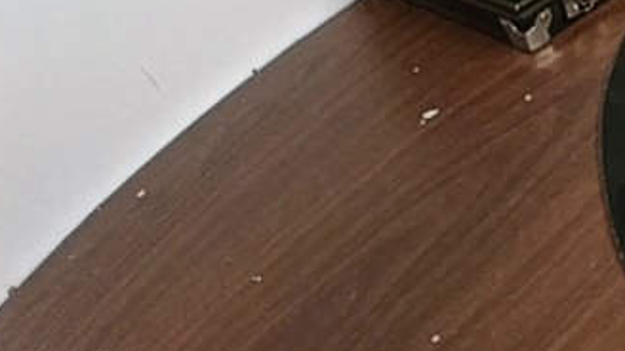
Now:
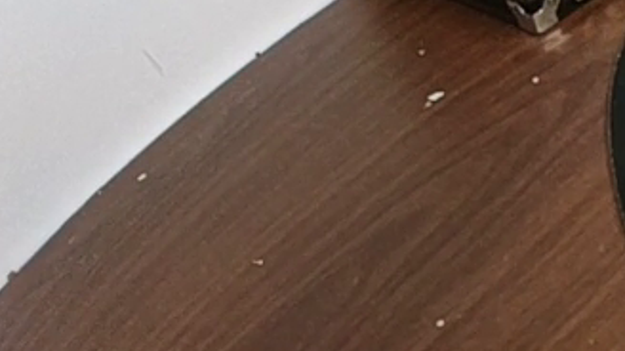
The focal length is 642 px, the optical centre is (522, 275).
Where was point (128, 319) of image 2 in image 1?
[129, 335]
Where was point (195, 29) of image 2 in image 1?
[192, 47]
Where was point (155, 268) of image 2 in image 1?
[155, 284]
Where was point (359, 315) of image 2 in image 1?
[356, 331]
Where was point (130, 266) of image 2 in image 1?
[130, 282]
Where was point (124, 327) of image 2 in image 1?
[125, 342]
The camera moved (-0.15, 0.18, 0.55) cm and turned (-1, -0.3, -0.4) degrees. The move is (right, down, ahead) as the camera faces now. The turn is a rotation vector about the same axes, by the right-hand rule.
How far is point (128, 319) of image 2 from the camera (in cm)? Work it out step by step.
Same point in image 1: (129, 335)
Lens distortion: too large to triangulate
Estimated depth: about 30.2 cm
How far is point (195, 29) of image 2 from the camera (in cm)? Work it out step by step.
Same point in image 1: (192, 47)
Lens distortion: too large to triangulate
Estimated depth: about 40.2 cm
